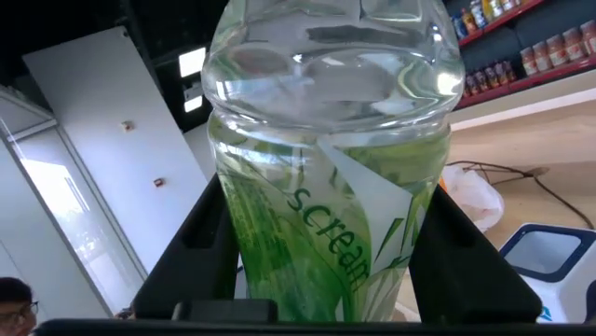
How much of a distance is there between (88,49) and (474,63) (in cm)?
366.7

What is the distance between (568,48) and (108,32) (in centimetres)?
393.2

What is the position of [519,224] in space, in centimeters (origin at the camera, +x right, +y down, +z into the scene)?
(39.1, 10.0, 53.4)

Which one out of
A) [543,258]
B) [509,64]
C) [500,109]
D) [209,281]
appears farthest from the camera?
[509,64]

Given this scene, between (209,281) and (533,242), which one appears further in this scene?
(533,242)

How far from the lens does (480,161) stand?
0.84m

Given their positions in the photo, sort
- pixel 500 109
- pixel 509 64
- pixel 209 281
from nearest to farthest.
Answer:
pixel 209 281 < pixel 500 109 < pixel 509 64

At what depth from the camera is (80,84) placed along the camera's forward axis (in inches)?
124.24

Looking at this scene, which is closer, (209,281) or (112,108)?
(209,281)

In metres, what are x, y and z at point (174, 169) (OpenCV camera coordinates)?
(-1.353, 0.022, 3.372)

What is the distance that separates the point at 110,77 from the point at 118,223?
1.55 meters

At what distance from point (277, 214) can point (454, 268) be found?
0.04m

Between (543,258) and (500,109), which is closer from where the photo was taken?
(543,258)

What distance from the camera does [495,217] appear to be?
51.0 centimetres

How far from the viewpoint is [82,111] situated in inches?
123.75

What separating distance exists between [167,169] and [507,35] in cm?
322.9

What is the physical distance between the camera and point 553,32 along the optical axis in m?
1.76

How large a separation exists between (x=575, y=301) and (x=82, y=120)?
12.568 ft

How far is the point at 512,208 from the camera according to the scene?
0.59 metres

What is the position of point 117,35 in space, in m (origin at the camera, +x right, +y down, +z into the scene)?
(-1.944, -1.435, 3.291)

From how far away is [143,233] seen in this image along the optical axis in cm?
324.0

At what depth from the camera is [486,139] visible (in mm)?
787

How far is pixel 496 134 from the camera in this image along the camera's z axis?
752 millimetres
